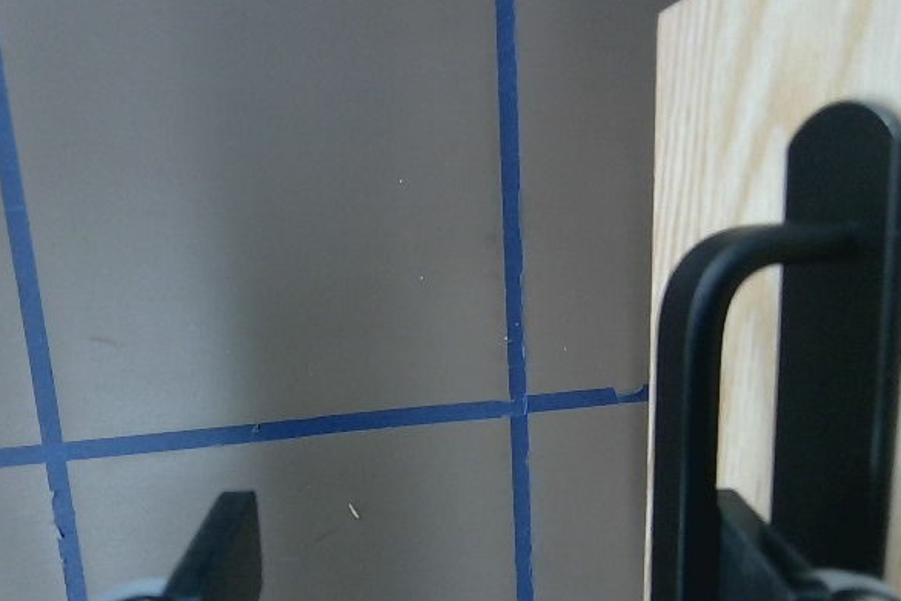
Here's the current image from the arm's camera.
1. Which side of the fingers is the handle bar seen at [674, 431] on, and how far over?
Right: 3.4 centimeters
